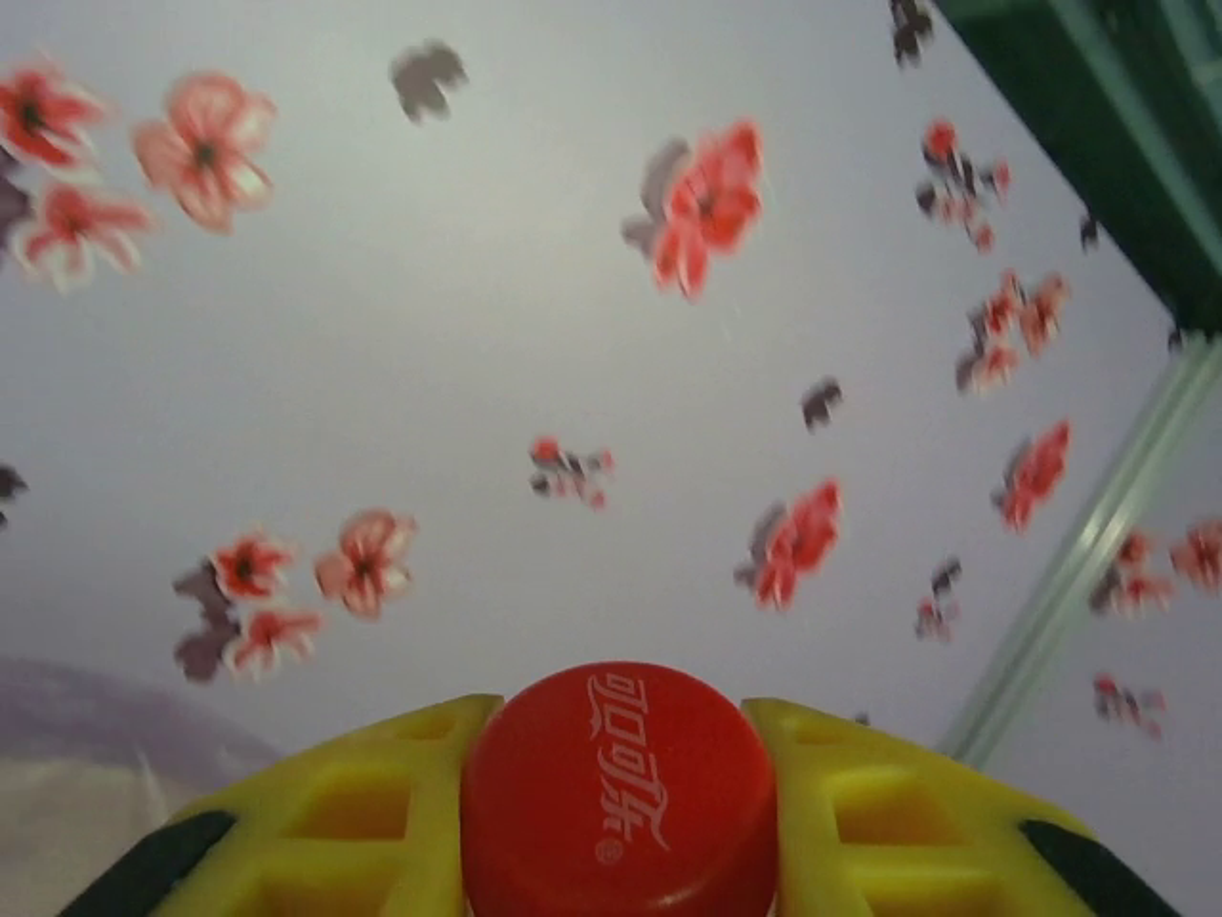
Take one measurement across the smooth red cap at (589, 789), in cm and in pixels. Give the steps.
Actual span ≈ 2.8 cm
Opposite edges: (463, 789), (774, 789)
Apparent span = 774 - 463 = 311 px
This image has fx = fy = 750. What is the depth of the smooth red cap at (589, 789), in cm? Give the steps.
Depth = focal length · actual span / apparent span = 750 · 2.8 / 311 = 6.8 cm
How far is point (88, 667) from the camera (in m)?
0.405
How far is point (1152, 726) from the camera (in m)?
0.706
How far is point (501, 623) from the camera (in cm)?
51.9
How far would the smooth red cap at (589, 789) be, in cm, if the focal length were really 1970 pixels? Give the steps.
Depth = focal length · actual span / apparent span = 1970 · 2.8 / 311 = 17.7 cm
